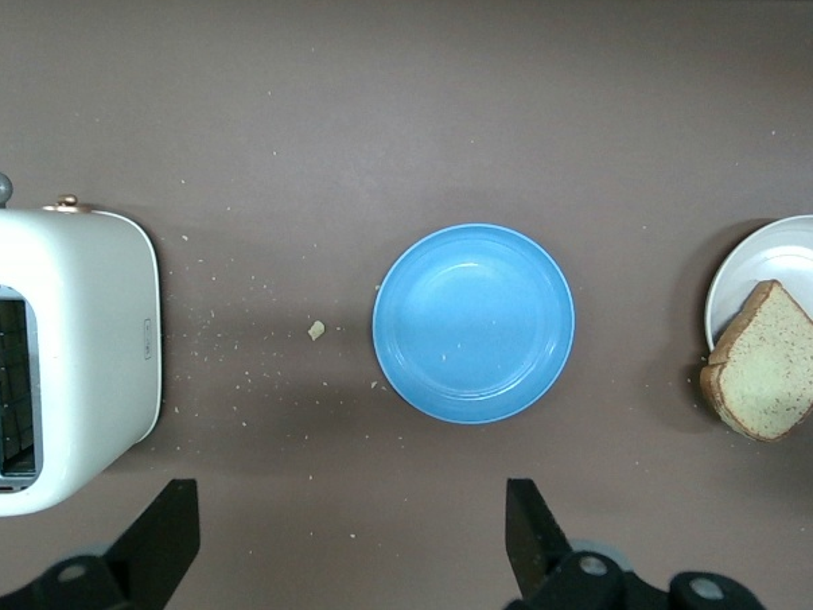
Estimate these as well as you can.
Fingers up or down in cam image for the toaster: up
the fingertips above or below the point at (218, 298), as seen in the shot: below
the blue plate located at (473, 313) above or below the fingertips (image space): above
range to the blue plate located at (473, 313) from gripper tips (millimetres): 375
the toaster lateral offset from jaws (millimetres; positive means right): -217
